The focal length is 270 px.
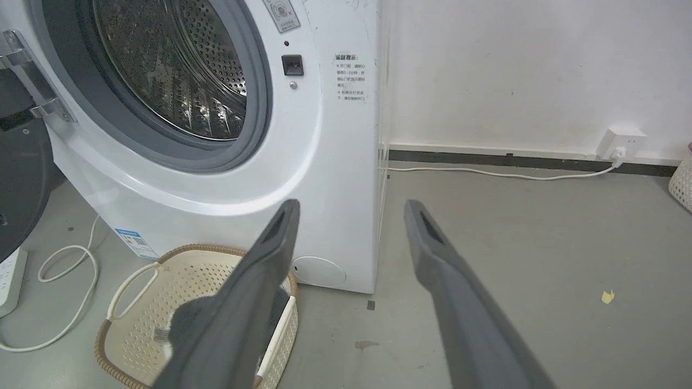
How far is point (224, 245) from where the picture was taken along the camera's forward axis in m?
0.533

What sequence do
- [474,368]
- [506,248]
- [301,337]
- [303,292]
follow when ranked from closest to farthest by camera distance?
[474,368] → [301,337] → [303,292] → [506,248]

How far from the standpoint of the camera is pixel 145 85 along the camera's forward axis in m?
0.474

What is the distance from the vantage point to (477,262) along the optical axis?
0.625 meters

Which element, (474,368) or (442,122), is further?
(442,122)

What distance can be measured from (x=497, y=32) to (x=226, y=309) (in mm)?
842

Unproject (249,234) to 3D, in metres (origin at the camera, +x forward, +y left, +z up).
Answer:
(0.489, 0.177, -0.080)

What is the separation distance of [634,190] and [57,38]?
1.342m

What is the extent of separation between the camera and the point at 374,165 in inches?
13.23

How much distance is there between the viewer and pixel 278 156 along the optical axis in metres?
0.382

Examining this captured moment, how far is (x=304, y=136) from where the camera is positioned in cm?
34.7

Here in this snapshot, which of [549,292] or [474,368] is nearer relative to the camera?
[474,368]

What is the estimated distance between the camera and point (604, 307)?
523mm

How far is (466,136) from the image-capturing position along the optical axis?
0.846 m

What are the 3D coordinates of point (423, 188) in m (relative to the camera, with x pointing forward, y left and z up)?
(0.835, -0.247, 0.008)

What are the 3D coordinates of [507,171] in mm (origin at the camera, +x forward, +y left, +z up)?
(850, -527, 64)

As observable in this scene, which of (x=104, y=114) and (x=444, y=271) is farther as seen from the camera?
(x=104, y=114)

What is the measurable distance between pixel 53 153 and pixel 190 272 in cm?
33.0

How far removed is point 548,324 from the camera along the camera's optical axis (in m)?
0.509

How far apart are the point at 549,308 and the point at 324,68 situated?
637mm

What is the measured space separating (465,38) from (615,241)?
0.641m

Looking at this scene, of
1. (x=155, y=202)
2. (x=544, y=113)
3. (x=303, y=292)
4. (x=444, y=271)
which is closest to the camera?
(x=444, y=271)

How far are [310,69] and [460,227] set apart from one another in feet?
1.942
